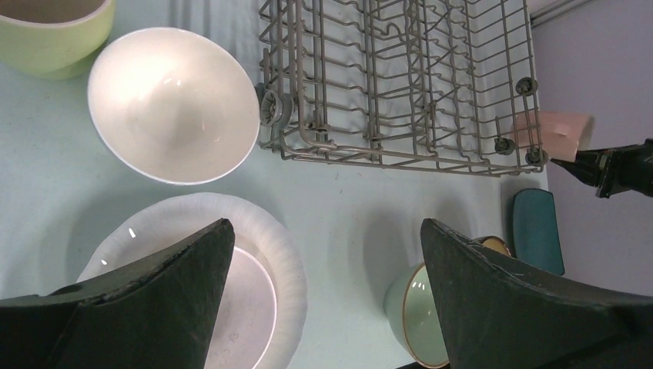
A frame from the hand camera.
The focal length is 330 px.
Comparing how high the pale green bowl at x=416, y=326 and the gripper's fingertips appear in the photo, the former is lower.
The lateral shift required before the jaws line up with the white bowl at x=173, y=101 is 13.5 centimetres to the left.
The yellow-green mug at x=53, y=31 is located 17.7 centimetres from the end effector's fingertips.
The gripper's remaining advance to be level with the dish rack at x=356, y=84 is 29.0 centimetres.
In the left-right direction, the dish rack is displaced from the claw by 4.0 centimetres to the right.
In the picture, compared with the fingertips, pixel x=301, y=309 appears lower.
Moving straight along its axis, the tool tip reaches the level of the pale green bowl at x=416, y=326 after 4.4 centimetres.
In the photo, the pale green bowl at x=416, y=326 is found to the right of the gripper.
